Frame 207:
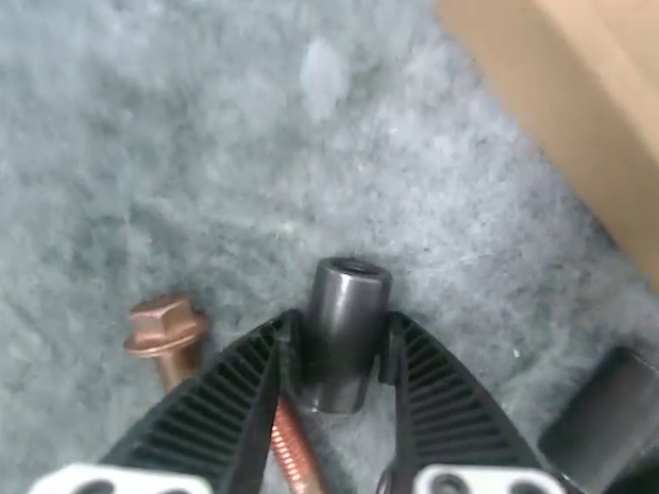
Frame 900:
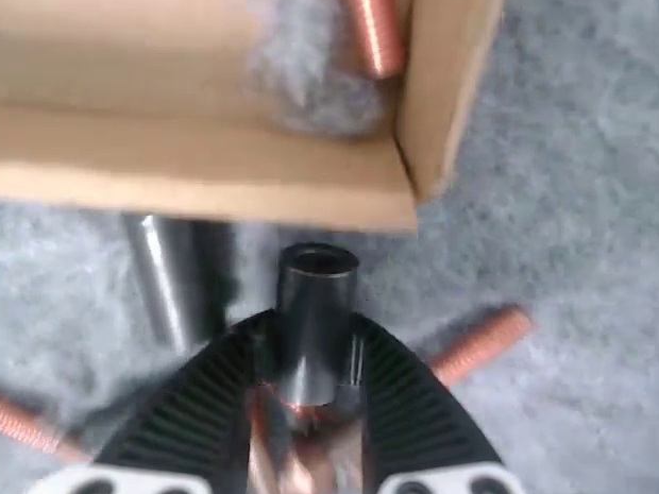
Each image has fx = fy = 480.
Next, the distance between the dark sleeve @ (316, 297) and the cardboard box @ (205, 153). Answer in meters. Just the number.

0.040

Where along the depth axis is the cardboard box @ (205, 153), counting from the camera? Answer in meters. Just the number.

0.084

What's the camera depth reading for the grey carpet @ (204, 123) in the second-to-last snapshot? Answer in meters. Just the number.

0.131

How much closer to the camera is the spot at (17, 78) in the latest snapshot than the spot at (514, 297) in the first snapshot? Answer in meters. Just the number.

0.027

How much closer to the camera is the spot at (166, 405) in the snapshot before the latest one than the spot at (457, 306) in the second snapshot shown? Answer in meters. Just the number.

0.033

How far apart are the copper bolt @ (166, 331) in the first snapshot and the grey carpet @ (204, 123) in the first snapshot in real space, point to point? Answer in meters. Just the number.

0.057

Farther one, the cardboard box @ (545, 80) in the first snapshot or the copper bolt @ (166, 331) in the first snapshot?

copper bolt

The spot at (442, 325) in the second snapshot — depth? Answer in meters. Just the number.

0.128

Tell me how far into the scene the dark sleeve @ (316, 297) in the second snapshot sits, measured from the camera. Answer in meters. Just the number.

0.106

